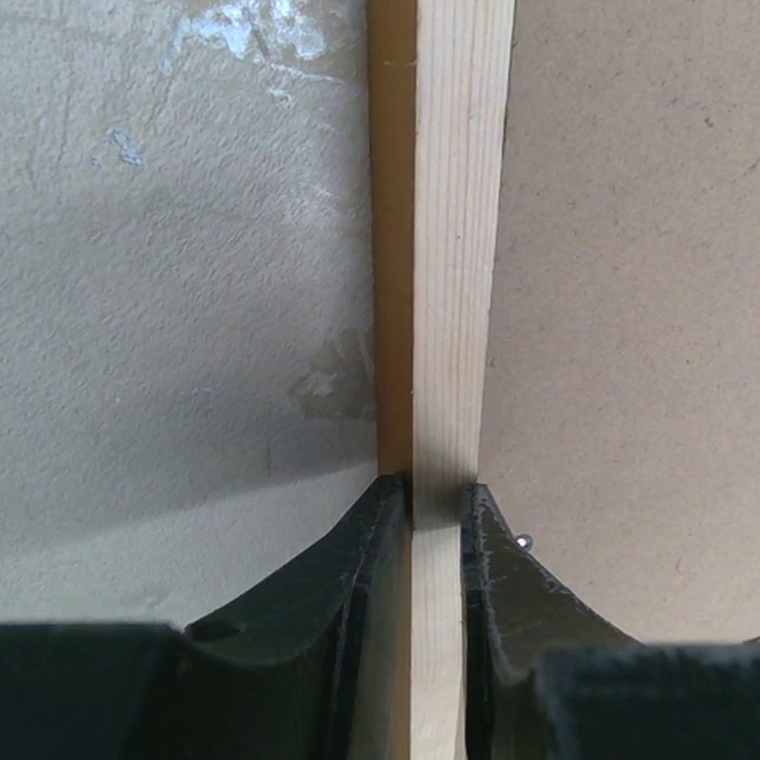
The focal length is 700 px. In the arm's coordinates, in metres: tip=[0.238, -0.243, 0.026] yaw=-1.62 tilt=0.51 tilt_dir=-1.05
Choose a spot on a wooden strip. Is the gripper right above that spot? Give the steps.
Wooden strip: pixel (457, 97)
Where the gripper would land: (408, 453)
Offset right in the picture ≈ 0.006 m
Offset up in the picture ≈ 0.078 m
Picture right, in the arm's axes = (cos(yaw), sin(yaw)) = (cos(-1.62), sin(-1.62)) = (-0.049, -0.999)
Picture up, in the arm's axes = (-sin(yaw), cos(yaw)) = (0.999, -0.049)
Move = offset right · picture right + offset up · picture up = 0.006 · (-0.049, -0.999) + 0.078 · (0.999, -0.049) = (0.078, -0.010) m
New position = tip + move = (0.238, -0.243) + (0.078, -0.010) = (0.316, -0.253) m
Distance to move = √(0.078² + (-0.010)²) = 0.079 m
Lined up (within 0.02 m)? 0.079 ≥ 0.02, so no
